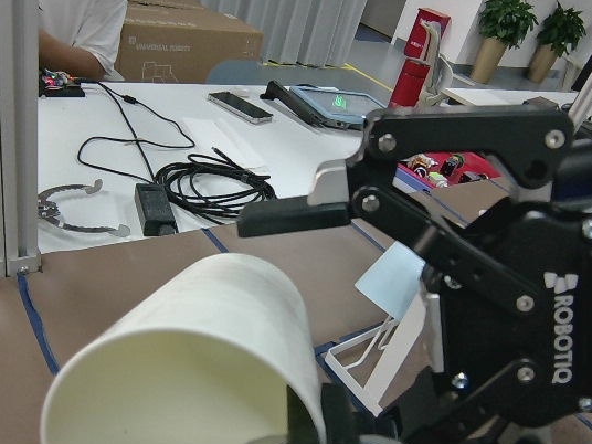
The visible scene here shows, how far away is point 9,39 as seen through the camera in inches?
15.49

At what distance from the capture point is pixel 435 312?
0.565 ft

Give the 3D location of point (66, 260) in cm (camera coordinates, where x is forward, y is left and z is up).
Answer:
(56.0, 25.4, -4.2)

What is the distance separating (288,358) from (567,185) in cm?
14.0

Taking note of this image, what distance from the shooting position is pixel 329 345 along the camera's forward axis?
568mm

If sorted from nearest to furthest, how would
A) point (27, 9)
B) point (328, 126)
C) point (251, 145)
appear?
point (27, 9)
point (251, 145)
point (328, 126)

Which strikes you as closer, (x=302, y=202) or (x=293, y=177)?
(x=302, y=202)

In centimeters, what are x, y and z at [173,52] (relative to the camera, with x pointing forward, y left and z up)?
(283.9, 67.6, 93.9)

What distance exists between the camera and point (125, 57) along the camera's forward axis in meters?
2.671

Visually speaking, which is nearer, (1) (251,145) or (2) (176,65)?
(1) (251,145)

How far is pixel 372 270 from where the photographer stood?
50.4 cm

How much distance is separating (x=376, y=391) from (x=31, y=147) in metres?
0.391

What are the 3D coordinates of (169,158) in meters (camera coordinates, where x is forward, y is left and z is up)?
(0.979, 0.243, 0.122)

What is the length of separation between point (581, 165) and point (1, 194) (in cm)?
45.8

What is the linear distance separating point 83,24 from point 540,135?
1.491 metres

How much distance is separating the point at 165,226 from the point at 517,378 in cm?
64.8

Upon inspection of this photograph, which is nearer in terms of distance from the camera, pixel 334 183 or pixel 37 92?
pixel 334 183

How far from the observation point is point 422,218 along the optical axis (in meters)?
0.161

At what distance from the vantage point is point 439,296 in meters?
0.171

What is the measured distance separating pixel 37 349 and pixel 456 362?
0.408 metres

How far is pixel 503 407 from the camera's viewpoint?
6.74 inches

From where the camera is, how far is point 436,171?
1237mm

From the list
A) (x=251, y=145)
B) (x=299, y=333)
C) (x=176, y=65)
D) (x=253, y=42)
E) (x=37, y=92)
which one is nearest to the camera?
(x=299, y=333)
